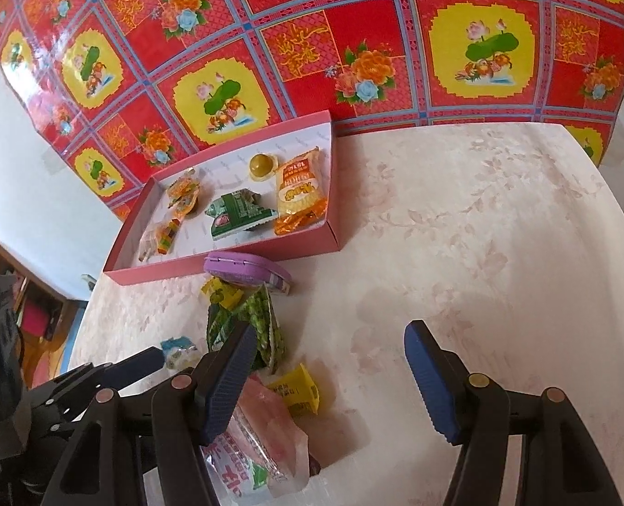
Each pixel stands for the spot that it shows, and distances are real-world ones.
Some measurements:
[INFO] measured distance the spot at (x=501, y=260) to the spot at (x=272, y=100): 27.1 centimetres
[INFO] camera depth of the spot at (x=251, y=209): 22.6 centimetres
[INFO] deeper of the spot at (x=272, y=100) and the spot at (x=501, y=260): the spot at (x=272, y=100)
